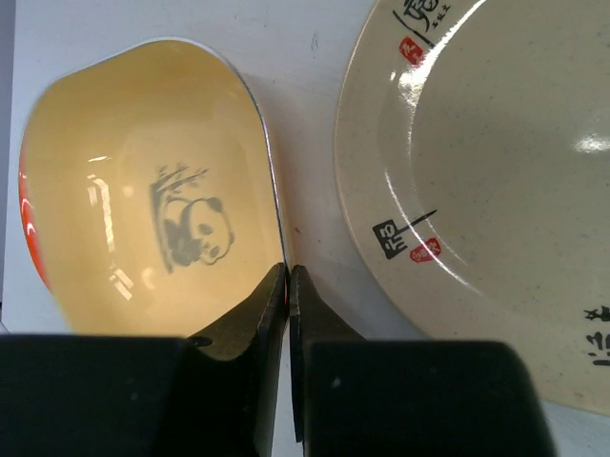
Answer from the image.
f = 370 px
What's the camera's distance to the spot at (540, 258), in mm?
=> 114
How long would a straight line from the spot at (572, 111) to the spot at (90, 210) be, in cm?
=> 22.5
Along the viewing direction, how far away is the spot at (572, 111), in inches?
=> 4.2
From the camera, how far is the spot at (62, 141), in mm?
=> 196
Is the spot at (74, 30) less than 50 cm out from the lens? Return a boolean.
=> True
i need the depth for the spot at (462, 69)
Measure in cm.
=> 12.0
